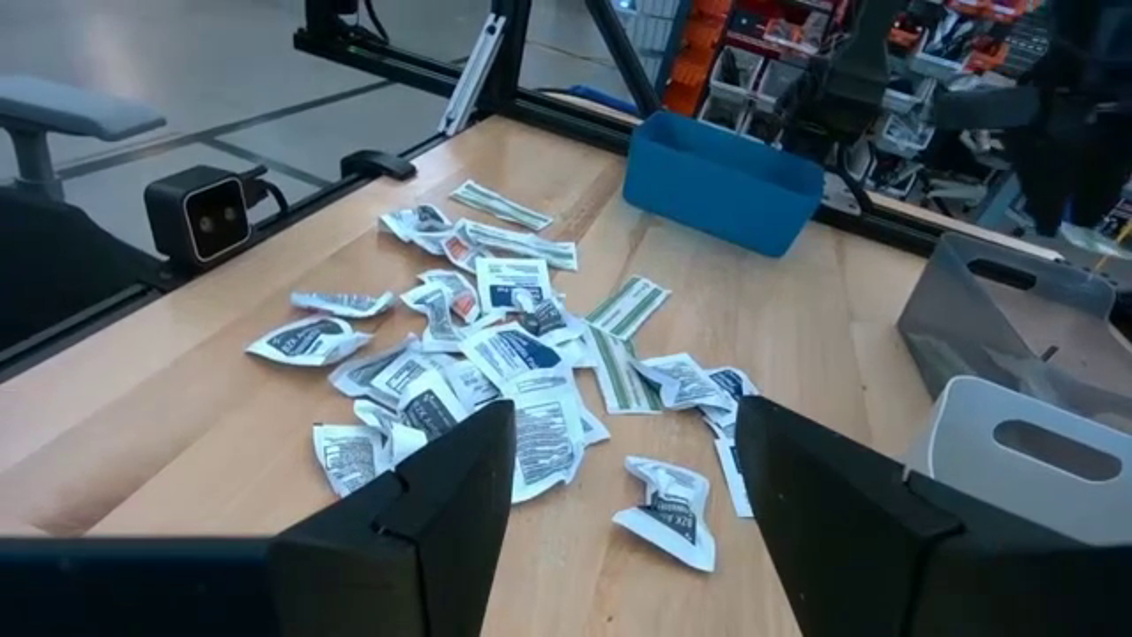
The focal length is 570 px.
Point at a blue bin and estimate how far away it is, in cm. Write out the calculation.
Position in the image: (710, 179)
Edges: (629, 149), (810, 216)
Size in the image = sqrt((810 - 629)^2 + (216 - 149)^2) = 193 px
Real size: about 17.7 cm
Depth = focal length * real size / size in the image = 570 * 17.7 / 193 = 52.3 cm
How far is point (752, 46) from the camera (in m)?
2.138
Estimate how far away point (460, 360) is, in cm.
33.1
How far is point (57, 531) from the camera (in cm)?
21.4
